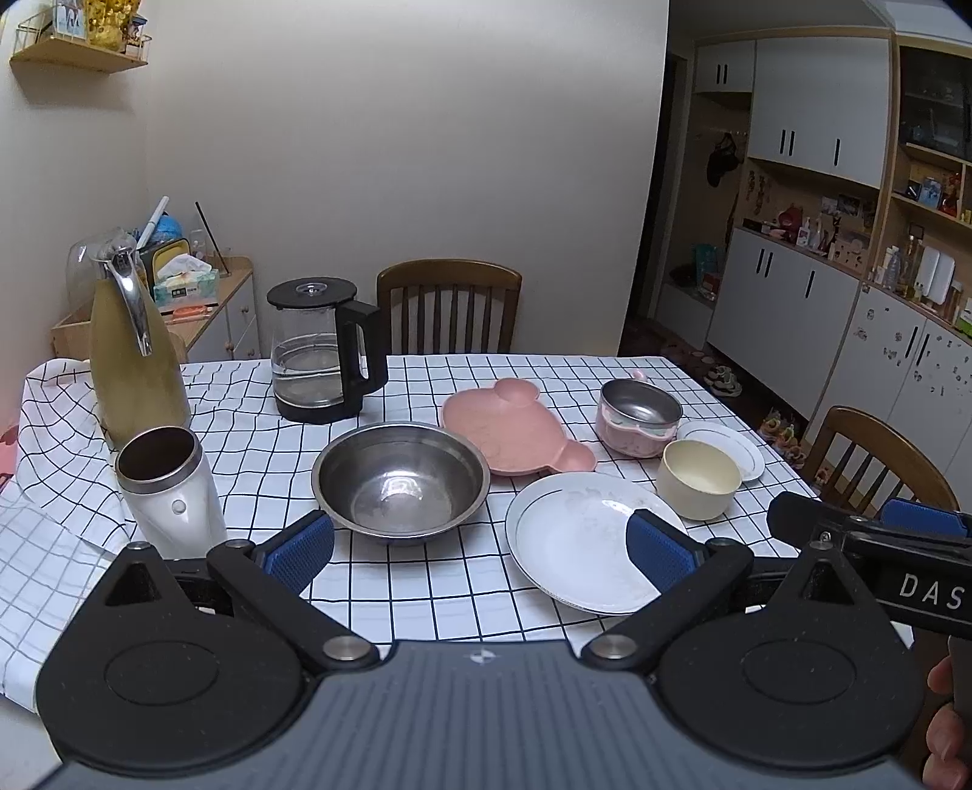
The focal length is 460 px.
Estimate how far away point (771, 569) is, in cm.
8.4
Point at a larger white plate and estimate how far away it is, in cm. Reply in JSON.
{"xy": [565, 522], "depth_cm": 49.8}
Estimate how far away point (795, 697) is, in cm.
3.9
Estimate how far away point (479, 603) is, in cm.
39.8
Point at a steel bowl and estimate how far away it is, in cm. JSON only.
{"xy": [389, 481], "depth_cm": 53.4}
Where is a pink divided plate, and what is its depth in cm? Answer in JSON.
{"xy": [517, 434], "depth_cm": 63.8}
